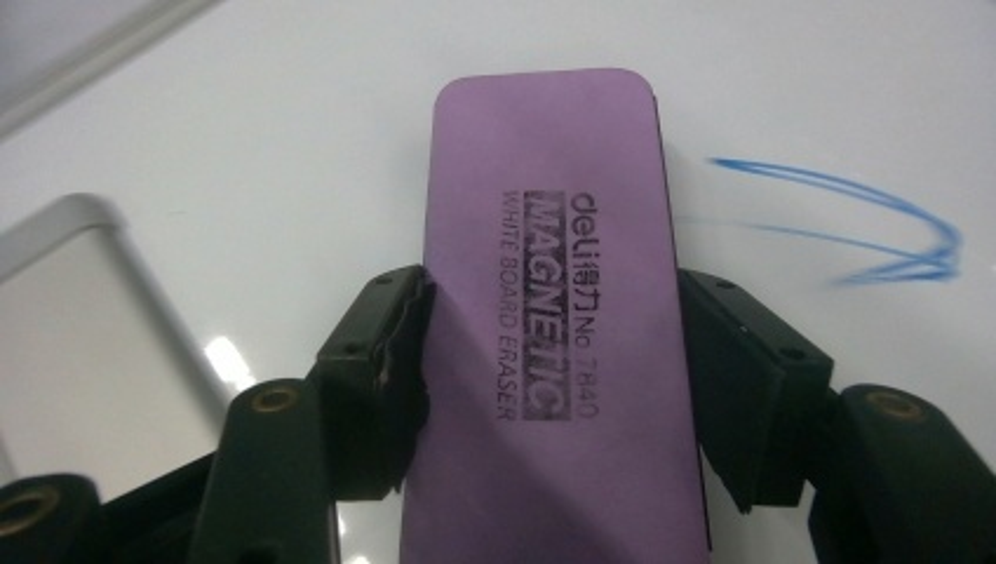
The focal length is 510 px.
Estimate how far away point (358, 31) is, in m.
0.17
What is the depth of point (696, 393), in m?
0.08
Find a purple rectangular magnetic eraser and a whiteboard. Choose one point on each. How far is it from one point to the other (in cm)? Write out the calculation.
Purple rectangular magnetic eraser: at (555, 478), depth ≈ 7.9 cm
Whiteboard: at (250, 135), depth ≈ 15.7 cm
Offset in the image plane ≈ 11.4 cm
Depth offset = 15.7 - 7.9 = 7.8 cm
Total distance = sqrt(offset in the image plane^2 + depth offset^2) = sqrt(11.4^2 + 7.8^2) = 13.8 cm
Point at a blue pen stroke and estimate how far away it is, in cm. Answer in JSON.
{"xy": [931, 264], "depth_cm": 12.3}
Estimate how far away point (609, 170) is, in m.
0.09
